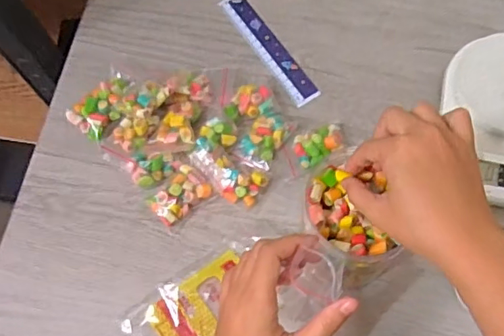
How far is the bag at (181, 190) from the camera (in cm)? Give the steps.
Edge pixels: (158, 217), (202, 173)
True size: about 6.1 cm
Apparent size = sqrt((202 - 158)^2 + (217 - 173)^2) = 62 px
Focal length: about 510 px
Depth = focal length * true size / apparent size = 510 * 6.1 / 62 = 50.2 cm
